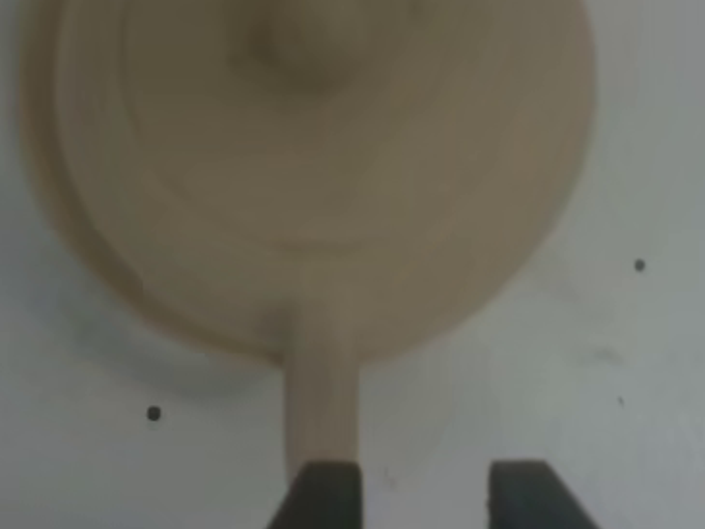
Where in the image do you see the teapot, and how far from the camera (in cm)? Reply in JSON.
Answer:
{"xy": [323, 83], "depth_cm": 21.0}

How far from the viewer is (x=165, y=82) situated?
211 mm

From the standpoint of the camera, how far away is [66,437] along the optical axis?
0.23 meters

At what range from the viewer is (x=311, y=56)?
208mm

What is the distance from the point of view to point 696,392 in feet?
0.82

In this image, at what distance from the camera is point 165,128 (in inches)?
8.36

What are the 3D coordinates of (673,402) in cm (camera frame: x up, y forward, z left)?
(-2.9, 24.9, -6.8)

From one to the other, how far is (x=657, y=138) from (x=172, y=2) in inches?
4.06

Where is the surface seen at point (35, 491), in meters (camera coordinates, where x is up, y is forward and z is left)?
(-0.044, 0.235, 0.062)

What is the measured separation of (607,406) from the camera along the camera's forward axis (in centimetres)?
24.9

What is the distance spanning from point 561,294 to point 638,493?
46mm

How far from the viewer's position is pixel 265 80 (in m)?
0.21

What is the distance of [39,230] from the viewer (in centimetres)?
22.9

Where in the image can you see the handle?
(317, 383)

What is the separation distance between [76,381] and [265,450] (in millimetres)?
39

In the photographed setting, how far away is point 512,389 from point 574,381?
0.01m
